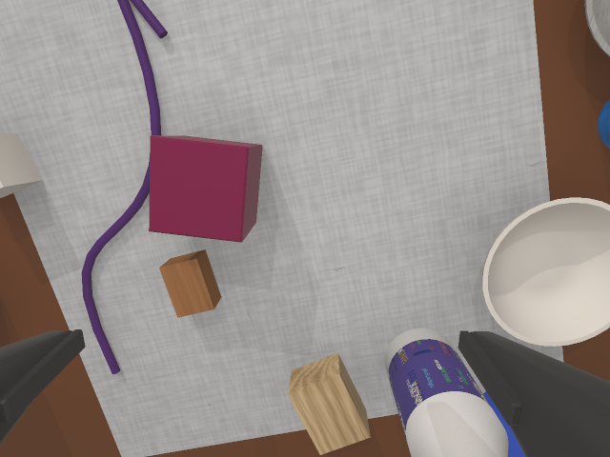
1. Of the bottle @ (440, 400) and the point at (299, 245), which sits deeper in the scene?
The point at (299, 245) is further away.
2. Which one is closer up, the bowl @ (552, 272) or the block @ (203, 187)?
The block, by the look of it.
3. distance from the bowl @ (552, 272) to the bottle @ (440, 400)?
Approximately 12.1 cm.
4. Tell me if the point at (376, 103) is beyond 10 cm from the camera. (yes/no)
Yes.
